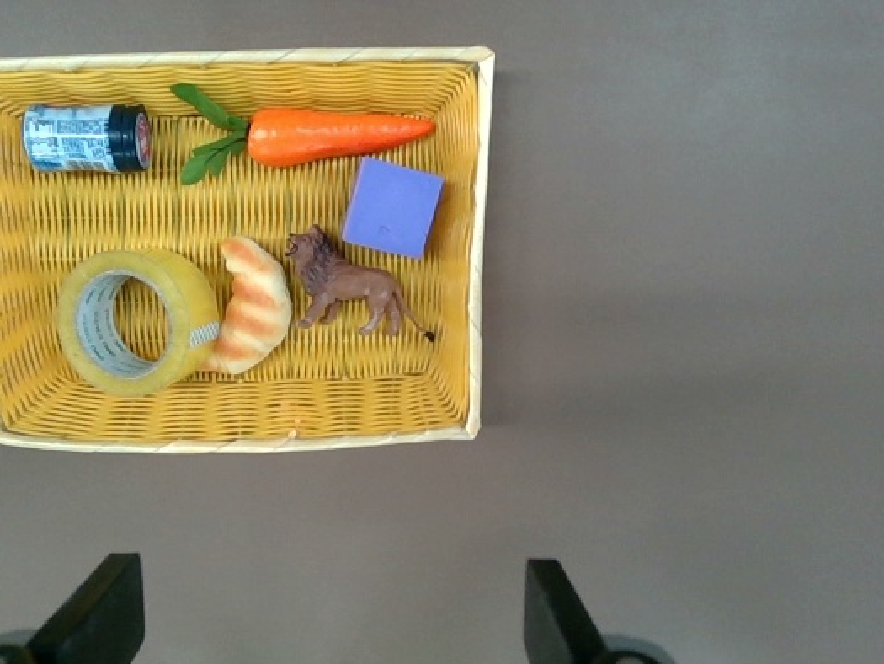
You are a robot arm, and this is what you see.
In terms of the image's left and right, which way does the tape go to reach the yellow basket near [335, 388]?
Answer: right
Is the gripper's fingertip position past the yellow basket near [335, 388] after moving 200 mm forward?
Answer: no
